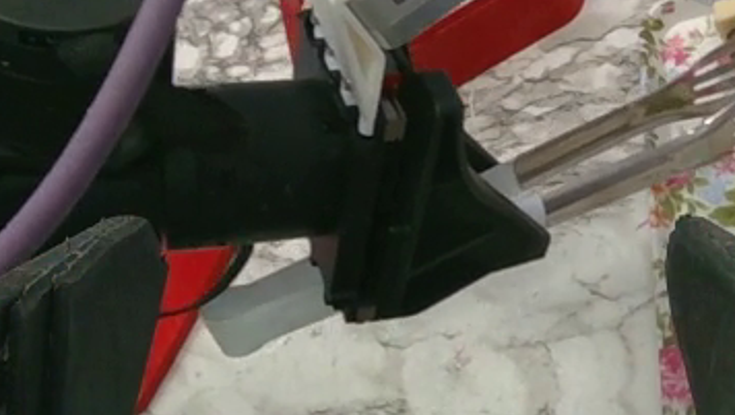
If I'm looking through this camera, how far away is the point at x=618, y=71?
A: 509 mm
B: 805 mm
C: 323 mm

A

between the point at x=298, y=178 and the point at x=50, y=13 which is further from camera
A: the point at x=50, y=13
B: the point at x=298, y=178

B

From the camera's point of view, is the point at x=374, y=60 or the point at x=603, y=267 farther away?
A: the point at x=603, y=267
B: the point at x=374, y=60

A

